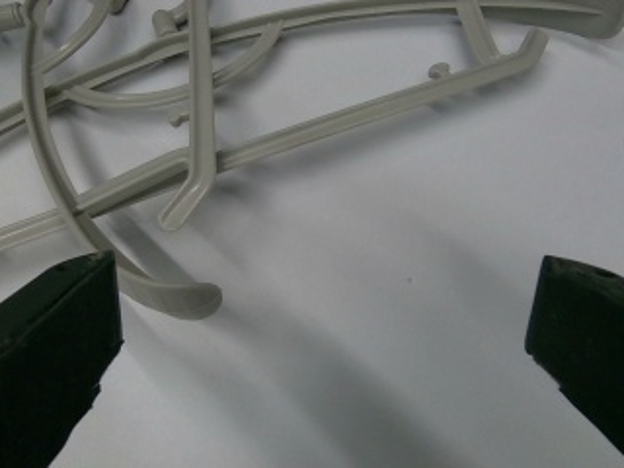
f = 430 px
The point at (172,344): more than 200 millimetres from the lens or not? no
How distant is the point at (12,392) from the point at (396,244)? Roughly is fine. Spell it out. one hundred forty-eight millimetres
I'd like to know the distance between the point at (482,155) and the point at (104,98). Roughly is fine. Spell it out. one hundred ninety millimetres
